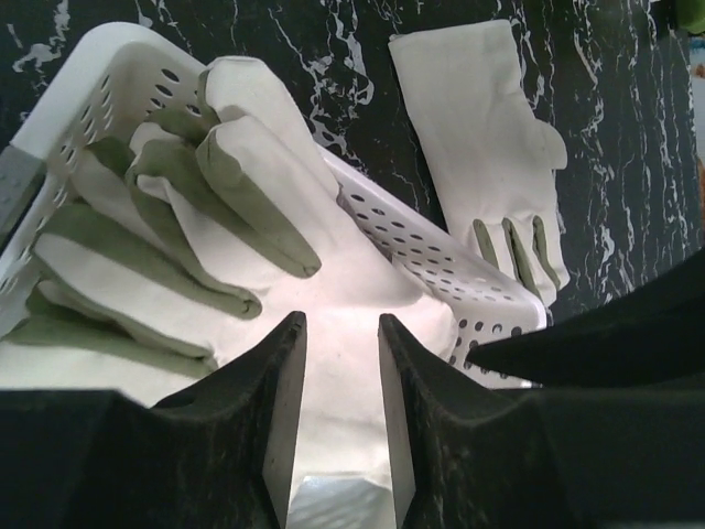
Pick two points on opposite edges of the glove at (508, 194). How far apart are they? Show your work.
Actual size ≈ 25.8 cm
Endpoints: (450, 27), (547, 304)
Apparent size = √((547 − 450)² + (304 − 27)²) = 293 px
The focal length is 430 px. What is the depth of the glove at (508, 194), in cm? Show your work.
Distance = focal length × actual size ÷ apparent size = 430 × 25.8 ÷ 293 = 37.9 cm
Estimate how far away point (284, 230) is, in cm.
18.7
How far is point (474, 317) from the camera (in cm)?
30.7
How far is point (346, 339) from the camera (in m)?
0.259
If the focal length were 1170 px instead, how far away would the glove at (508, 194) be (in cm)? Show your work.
Distance = focal length × actual size ÷ apparent size = 1170 × 25.8 ÷ 293 = 103.0 cm
